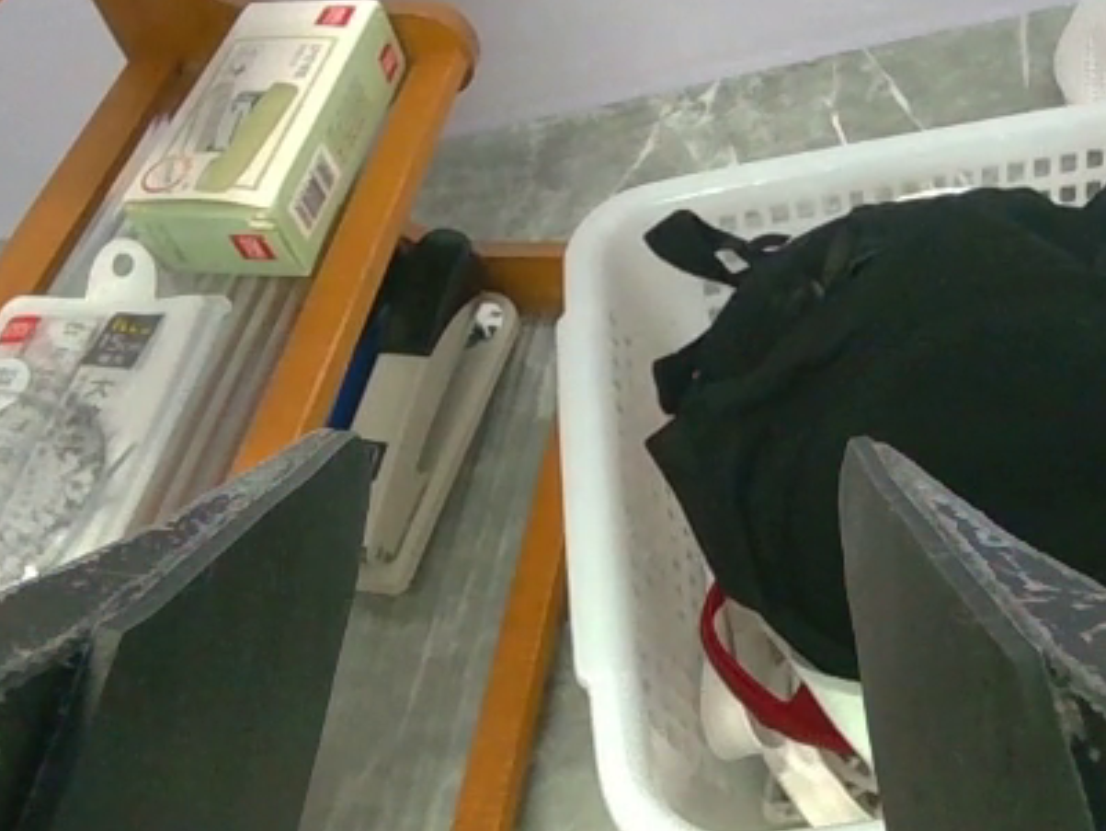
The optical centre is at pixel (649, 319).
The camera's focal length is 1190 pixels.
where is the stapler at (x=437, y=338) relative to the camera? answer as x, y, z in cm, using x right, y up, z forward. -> (-8.9, -0.8, 49.9)
